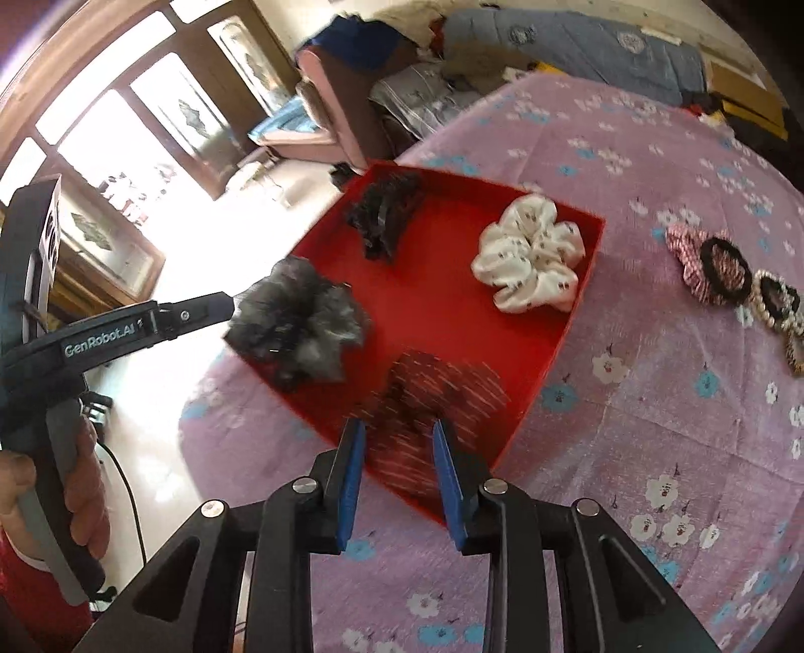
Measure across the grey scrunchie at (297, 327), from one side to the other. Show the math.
Physical size ≈ 8.1 cm
Edge pixels: (266, 365), (334, 282)
Apparent size = √((334 − 266)² + (365 − 282)²) = 107 px
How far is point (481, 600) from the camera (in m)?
0.133
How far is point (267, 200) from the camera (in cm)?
210.9
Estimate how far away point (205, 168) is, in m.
2.348
